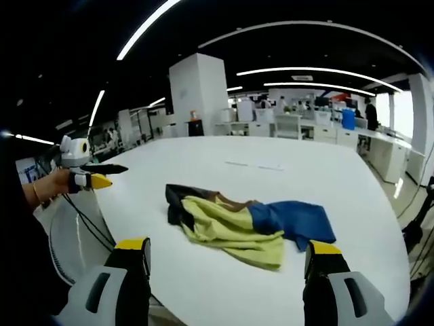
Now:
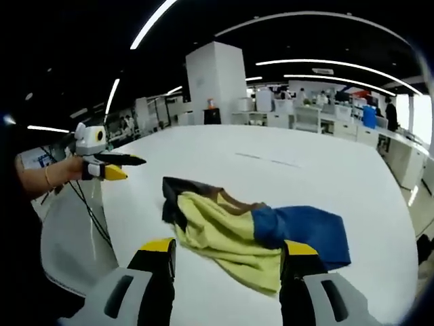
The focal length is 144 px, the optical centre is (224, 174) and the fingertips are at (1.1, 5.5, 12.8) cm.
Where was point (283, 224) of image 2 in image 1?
[275, 215]
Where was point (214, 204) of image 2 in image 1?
[215, 204]
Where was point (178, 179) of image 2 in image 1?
[180, 186]
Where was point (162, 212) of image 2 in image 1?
[167, 216]
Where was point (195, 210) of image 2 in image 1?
[200, 210]
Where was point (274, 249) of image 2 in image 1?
[270, 234]
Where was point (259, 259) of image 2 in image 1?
[259, 243]
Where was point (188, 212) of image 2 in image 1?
[195, 212]
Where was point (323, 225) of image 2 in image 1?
[309, 214]
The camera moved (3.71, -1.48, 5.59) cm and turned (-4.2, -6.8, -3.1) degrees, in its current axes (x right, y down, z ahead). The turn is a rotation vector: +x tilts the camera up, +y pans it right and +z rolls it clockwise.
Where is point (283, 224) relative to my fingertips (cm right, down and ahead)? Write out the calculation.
Same point in image 1: (275, 215)
Lens distortion: too large to triangulate
Depth by eye ~ 23.0 cm
Right of the camera ~ 10.5 cm
Down from the camera ~ 8.9 cm
From the fingertips = (right, down, depth) - fingertips = (10.5, 8.9, 23.0) - (1.1, 5.5, 12.8) = (9.4, 3.4, 10.2) cm
Between the fingers? no
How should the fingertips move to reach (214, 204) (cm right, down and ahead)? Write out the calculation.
Same point in image 1: (215, 204)
Lens distortion: small
With the camera's turn undone = (215, 204) rotated by (4.2, 6.8, 3.1) degrees = (231, 193)
Disparity in x = 231 - 214 = 17 px
Pixels from centre = 231 - 224 = 7 px
Depth = (focal length * move right - pixels from centre * move ahead) / disparity = (144 * 3.71 - 7 * 5.59) / 17 = (534.24 - 39.13) / 17 = 495.11 / 17 = 29.1 cm
Right of the camera = (x - centre x) * depth / focal length = (214 - 224) * 29.1 / 144 = -2.0 cm
Down from the camera = (y - centre y) * depth / focal length = (204 - 174) * 29.1 / 144 = 6.1 cm
From the fingertips = (right, down, depth) - fingertips = (-2.0, 6.1, 29.1) - (1.1, 5.5, 12.8) = (-3.1, 0.6, 16.3) cm
Between the fingers? no
